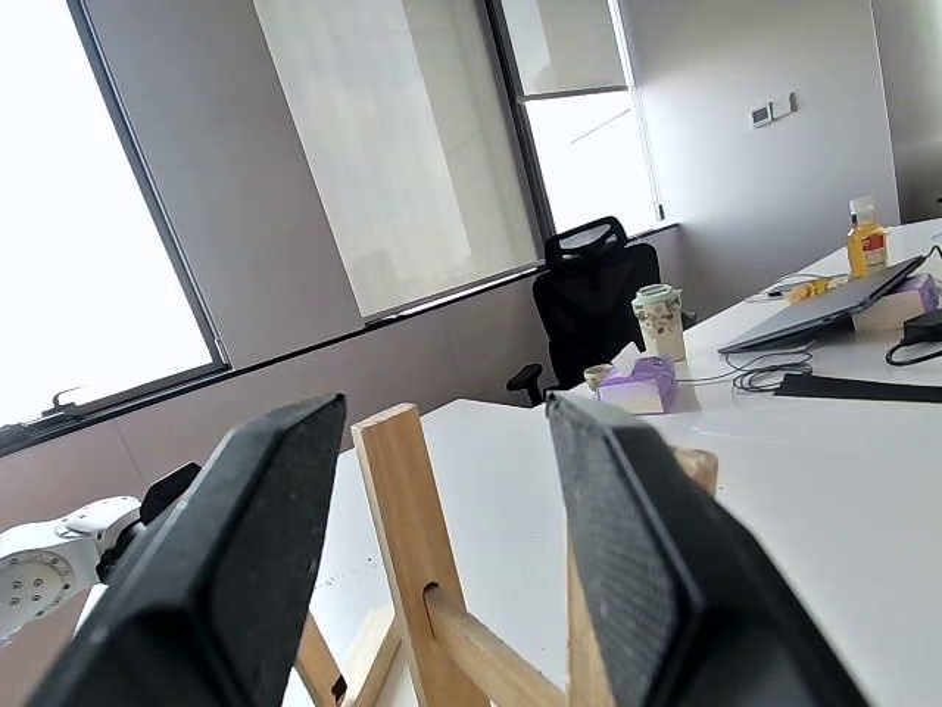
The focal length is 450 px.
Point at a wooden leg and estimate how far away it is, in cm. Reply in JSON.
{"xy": [390, 441], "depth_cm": 23.9}
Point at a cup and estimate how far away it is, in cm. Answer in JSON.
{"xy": [655, 305], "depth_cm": 86.9}
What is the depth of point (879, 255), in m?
0.927
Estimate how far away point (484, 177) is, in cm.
197.8
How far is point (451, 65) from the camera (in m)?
1.880
